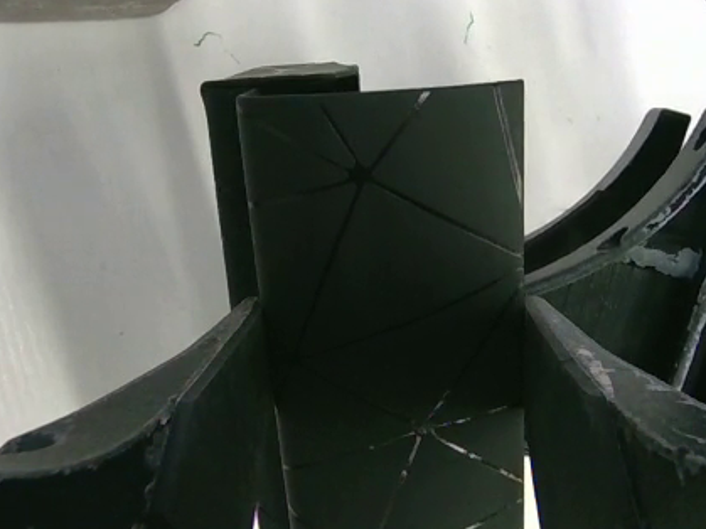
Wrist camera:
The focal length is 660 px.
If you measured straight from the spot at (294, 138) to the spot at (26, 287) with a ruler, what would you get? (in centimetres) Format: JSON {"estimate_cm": 13.5}
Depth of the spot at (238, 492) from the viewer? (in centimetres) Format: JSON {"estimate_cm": 11.1}
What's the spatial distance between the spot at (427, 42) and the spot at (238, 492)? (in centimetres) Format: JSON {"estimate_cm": 23.9}
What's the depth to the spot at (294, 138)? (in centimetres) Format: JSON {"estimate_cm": 11.8}
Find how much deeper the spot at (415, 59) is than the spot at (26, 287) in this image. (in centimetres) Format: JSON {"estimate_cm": 8.2}
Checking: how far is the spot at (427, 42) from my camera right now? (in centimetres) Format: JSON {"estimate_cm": 29.8}
